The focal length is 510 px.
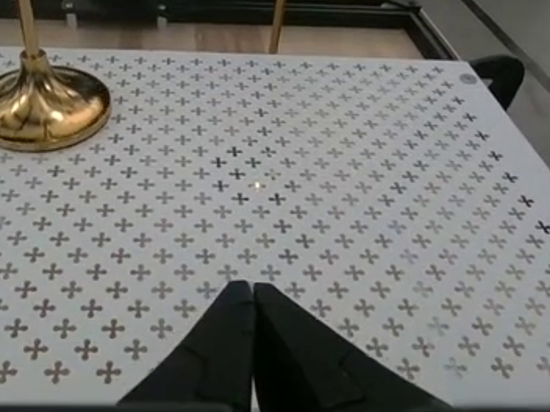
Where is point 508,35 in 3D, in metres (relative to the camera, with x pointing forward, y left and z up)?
(2.802, -1.183, 0.876)

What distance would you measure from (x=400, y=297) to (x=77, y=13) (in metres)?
0.527

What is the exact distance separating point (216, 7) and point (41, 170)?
18.32 inches

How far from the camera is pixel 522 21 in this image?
2964 millimetres

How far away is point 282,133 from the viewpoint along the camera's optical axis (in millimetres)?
254

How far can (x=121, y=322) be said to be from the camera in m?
0.165

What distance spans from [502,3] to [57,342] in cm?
344.6

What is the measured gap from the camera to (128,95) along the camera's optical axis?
0.259 meters

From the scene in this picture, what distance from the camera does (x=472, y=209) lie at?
0.765 ft

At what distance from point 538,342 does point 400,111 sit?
0.139 metres

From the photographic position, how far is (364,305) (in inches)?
7.36

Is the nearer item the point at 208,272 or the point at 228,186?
the point at 208,272

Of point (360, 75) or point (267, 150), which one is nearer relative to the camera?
point (267, 150)

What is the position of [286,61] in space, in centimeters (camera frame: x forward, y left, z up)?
(30.4, -0.6, 8.5)

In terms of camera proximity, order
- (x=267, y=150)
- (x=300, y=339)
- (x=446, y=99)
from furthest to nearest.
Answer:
(x=446, y=99) > (x=267, y=150) > (x=300, y=339)

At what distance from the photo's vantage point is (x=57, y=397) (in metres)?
0.143

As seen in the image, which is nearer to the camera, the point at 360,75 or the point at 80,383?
the point at 80,383

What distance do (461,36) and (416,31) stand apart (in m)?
2.234

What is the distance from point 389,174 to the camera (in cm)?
24.3

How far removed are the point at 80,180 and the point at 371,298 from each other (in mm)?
128

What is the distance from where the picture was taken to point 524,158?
268 millimetres

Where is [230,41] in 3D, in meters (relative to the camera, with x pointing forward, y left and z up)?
(0.592, 0.053, 0.191)

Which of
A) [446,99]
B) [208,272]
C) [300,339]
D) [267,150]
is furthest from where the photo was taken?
[446,99]
